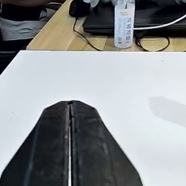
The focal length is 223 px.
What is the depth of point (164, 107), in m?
0.319
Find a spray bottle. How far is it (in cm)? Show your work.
Position in the image: (124, 13)
Endpoints: (114, 10), (134, 10)
Span in pixels = 134 − 114 = 20 px
Real span ≈ 3.8 cm
Distance from the camera = focal length × real span / span in pixels = 223 × 3.8 / 20 = 42.4 cm
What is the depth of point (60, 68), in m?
0.439
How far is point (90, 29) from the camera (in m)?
0.538
